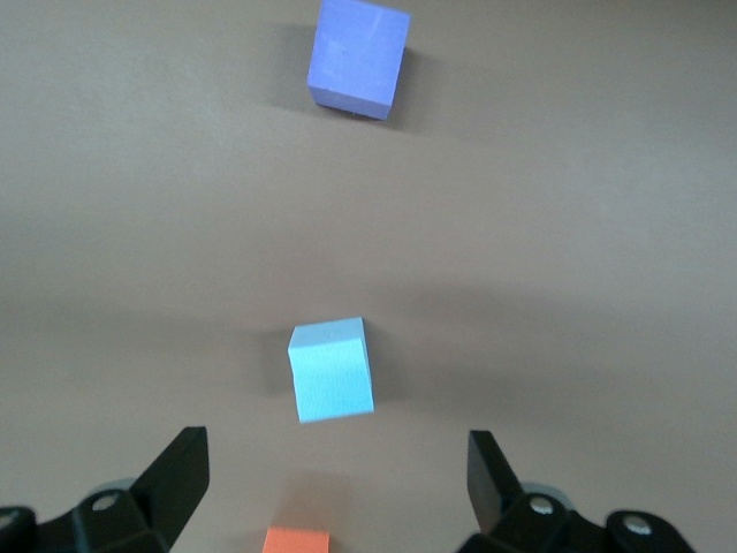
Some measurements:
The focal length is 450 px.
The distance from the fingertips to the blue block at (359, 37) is 0.261 m.
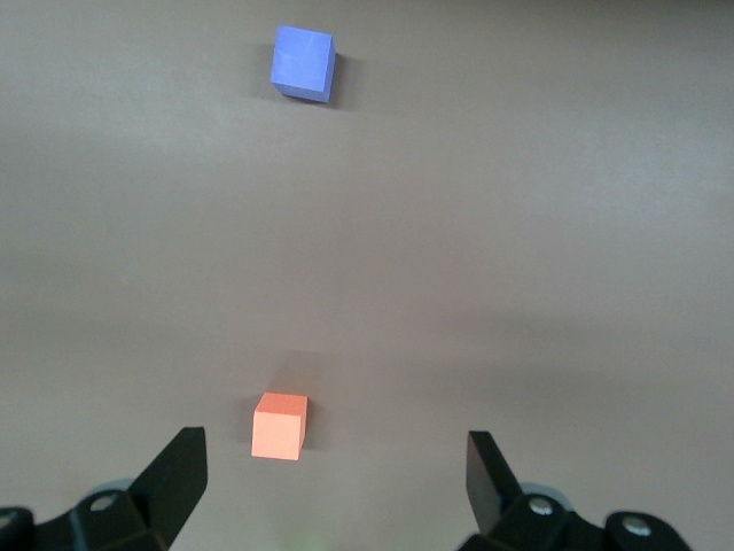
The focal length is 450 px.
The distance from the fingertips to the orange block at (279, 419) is 0.436 m.
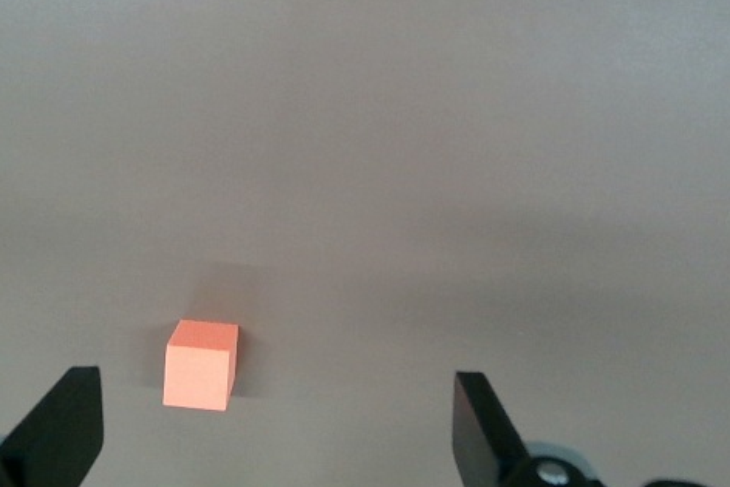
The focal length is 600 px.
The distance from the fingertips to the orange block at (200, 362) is 0.438 m.
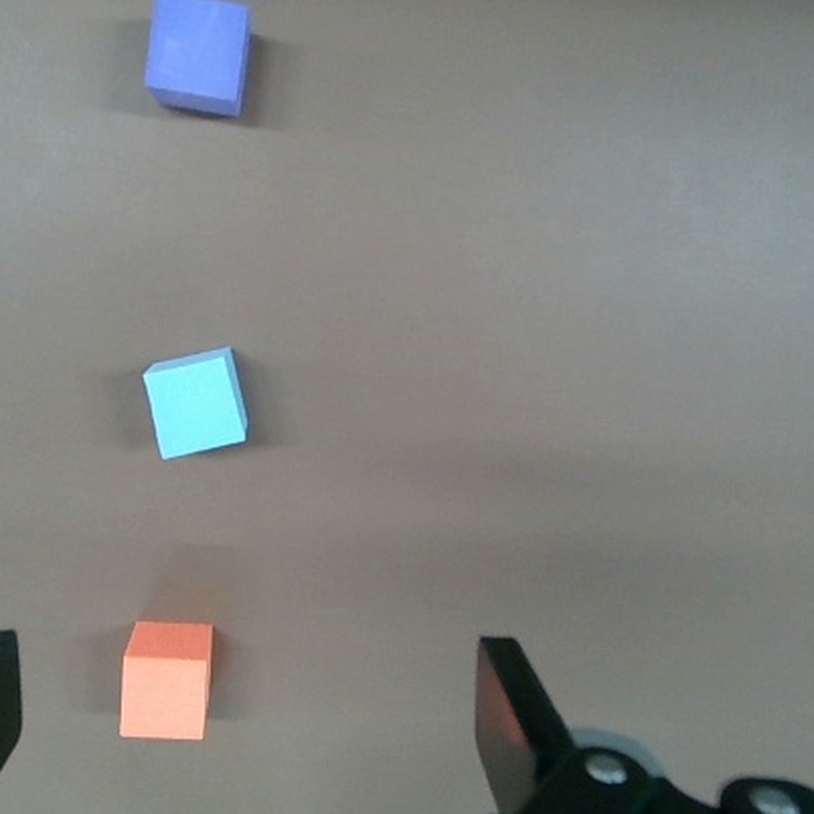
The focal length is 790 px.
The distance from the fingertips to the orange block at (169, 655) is 0.449 m.
